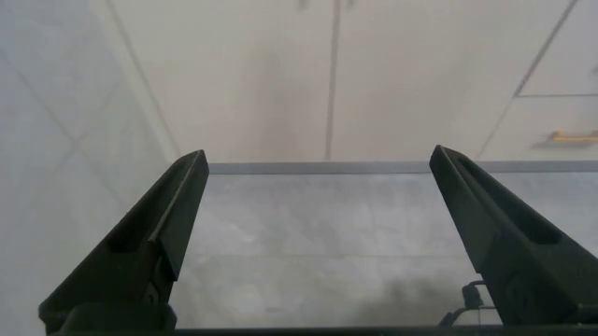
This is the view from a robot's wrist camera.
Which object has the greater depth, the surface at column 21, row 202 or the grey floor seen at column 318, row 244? The grey floor seen at column 318, row 244 is further.
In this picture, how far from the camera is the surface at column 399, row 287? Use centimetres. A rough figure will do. That's 68 cm.
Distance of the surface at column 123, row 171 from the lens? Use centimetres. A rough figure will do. The surface at column 123, row 171 sits about 61 cm away.
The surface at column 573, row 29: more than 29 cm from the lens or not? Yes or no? yes
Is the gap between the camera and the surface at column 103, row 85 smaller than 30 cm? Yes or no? no
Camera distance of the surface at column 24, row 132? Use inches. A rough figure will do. 16 in from the camera.
